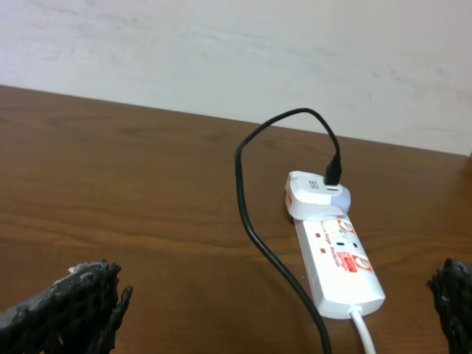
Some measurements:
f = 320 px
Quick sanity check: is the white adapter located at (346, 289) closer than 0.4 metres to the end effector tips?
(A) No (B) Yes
B

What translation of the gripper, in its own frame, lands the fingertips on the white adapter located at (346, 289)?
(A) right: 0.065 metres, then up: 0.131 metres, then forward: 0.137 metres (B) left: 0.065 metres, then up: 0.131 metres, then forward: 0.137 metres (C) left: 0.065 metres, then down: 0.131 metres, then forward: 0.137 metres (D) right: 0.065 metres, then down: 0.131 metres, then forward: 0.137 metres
D

